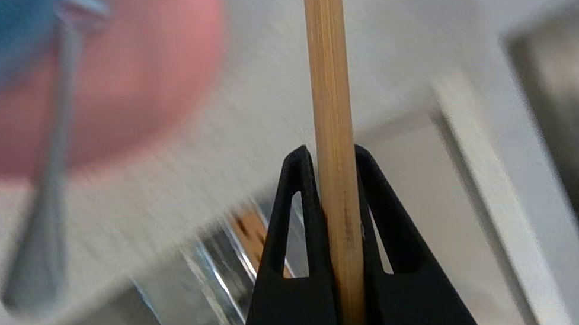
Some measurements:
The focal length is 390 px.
### Of the spot at pixel (x=15, y=63) and the spot at pixel (x=227, y=93), which sits deeper in the scene? Return JSON.
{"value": "spot at pixel (x=227, y=93)"}

### Distance of the spot at pixel (x=241, y=117) relative to the spot at pixel (x=36, y=7)? Measure in mm. Return JSON.
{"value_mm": 127}

### What depth does the camera see the spot at pixel (x=70, y=113) at? Measure in mm. Return JSON.
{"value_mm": 216}

### How far away from the viewer does the spot at pixel (x=36, y=7) sit? Measure in mm. Return JSON.
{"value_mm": 209}

### Compute the norm of the vector from the spot at pixel (x=70, y=113) to the spot at pixel (x=15, y=63). Measure in mm. Return JSON.
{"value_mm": 35}

### What is the depth value of the spot at pixel (x=241, y=117)? Measure in mm. Return JSON.
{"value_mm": 267}

